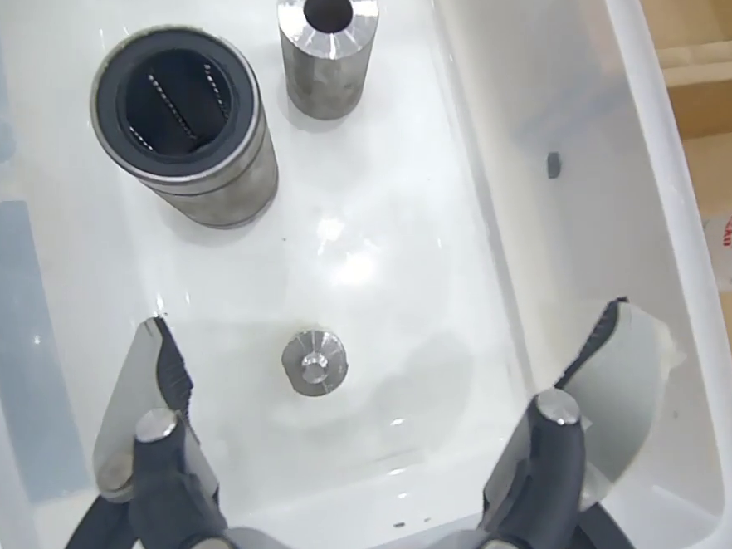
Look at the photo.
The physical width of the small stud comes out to 0.9 inches.
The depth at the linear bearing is 6.3 inches.
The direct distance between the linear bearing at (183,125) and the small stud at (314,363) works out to 4.3 inches.
